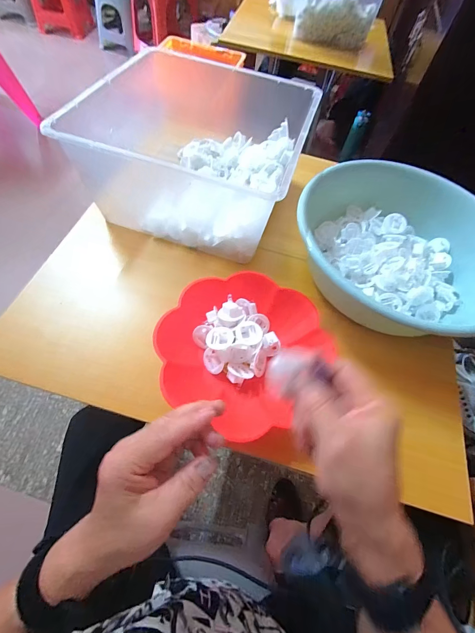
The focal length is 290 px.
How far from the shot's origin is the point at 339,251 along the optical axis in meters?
0.43

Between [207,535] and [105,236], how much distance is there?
0.72 m

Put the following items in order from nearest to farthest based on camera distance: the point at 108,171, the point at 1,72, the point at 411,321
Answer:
the point at 411,321 → the point at 108,171 → the point at 1,72

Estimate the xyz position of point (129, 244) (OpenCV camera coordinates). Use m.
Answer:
(-0.169, -0.112, 0.457)

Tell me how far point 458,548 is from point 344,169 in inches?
20.61

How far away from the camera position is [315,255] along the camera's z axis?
35.6cm

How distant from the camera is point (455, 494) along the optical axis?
34.1cm

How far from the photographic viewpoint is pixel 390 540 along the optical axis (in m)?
0.19

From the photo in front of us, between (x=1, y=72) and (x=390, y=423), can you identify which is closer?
(x=390, y=423)

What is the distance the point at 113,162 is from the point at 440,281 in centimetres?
52.7

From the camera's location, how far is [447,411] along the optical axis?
0.38 m

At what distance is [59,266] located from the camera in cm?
40.4

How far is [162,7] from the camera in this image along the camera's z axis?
170.1 centimetres

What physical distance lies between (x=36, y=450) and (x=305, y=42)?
5.206ft

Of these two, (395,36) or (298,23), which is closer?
(298,23)

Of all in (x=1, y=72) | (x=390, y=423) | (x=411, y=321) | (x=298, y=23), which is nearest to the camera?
(x=390, y=423)

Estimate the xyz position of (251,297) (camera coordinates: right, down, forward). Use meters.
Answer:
(0.019, -0.025, 0.393)

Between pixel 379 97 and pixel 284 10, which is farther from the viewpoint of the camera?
pixel 379 97

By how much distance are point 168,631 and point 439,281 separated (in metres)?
0.52

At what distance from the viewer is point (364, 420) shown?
0.20 m

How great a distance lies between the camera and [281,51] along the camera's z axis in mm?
1189

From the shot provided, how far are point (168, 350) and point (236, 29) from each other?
52.12 inches

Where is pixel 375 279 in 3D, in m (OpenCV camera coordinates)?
(0.200, -0.053, 0.425)
